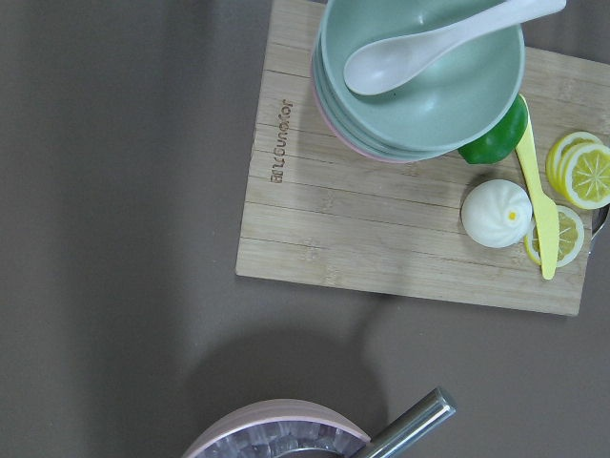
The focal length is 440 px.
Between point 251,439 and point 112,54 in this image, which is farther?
point 112,54

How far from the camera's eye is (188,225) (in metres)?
0.387

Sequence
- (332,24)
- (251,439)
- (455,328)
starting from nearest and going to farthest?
(332,24) < (251,439) < (455,328)

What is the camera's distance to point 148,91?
0.374 m

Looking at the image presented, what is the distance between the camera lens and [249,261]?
381 millimetres

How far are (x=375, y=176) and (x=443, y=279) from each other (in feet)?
0.372

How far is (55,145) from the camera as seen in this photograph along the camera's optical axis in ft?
1.211

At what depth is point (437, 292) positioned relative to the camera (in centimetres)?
40.3

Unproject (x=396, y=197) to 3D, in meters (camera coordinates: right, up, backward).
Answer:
(0.081, 0.027, -0.391)

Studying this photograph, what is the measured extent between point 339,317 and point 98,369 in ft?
0.719

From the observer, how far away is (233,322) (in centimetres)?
39.9

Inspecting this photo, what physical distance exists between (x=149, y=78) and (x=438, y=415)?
34.3 cm

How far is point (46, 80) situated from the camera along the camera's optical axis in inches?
14.34

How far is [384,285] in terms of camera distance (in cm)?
39.7

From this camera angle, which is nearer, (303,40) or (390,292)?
(303,40)

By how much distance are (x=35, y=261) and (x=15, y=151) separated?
94mm

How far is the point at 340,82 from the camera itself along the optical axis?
12.29 inches

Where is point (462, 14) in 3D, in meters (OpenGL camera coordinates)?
(0.110, 0.150, -0.310)

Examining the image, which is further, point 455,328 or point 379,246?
point 455,328

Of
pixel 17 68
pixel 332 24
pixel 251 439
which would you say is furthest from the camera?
pixel 17 68

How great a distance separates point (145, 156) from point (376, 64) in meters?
0.207

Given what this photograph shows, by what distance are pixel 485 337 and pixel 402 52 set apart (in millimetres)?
278

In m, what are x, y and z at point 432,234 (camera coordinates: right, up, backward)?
(0.114, -0.006, -0.398)
